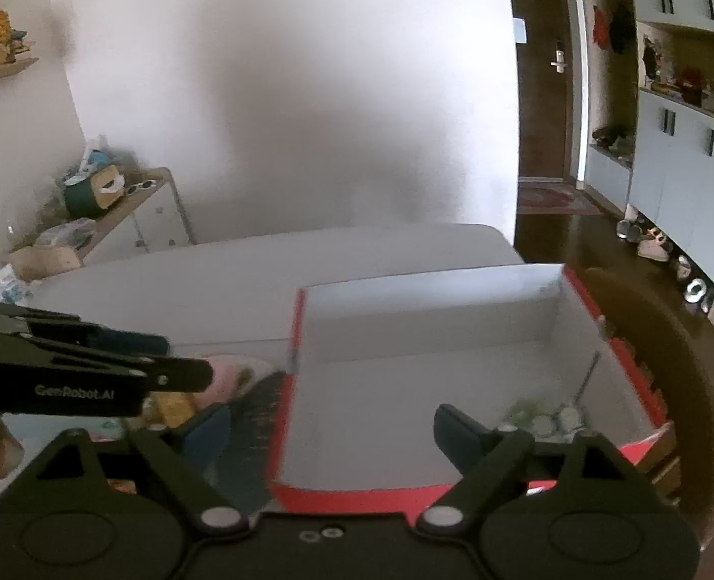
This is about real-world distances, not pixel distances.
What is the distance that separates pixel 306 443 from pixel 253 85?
1116 millimetres

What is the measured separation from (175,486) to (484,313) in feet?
1.13

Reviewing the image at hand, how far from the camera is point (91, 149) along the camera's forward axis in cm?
100.7

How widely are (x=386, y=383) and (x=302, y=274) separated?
246mm

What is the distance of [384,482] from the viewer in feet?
0.93

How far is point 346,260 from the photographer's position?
0.57m

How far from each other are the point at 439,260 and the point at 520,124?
7.619 ft

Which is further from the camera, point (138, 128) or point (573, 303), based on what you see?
point (138, 128)

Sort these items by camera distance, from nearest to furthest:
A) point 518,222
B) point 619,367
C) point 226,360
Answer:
point 619,367
point 226,360
point 518,222

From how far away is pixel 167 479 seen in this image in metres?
0.06

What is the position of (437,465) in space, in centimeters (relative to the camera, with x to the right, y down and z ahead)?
(7.0, 14.6, 28.8)

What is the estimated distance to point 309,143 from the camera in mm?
1150

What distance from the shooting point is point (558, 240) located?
190.7cm

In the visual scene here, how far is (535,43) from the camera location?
196.5cm

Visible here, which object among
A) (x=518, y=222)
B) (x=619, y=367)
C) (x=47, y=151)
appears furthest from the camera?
(x=518, y=222)

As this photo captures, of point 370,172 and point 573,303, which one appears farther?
point 370,172

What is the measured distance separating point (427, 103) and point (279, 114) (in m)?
0.47

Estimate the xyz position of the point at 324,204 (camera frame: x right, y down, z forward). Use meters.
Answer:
(-0.111, -0.297, 1.273)

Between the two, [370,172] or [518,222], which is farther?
[518,222]

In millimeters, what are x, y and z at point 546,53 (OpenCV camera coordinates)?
(1338, -1676, 1997)

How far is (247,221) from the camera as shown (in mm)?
1307

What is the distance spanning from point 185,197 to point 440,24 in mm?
1047

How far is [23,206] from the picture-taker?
748mm
